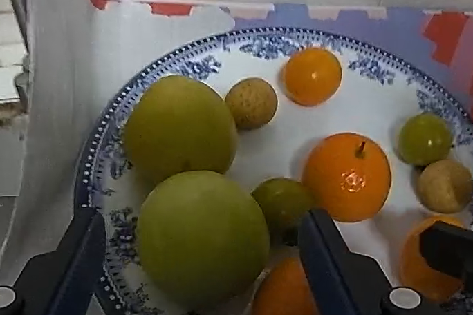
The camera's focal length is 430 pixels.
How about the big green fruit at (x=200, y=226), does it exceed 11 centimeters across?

No

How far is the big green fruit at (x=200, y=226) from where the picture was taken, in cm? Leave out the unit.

13.4

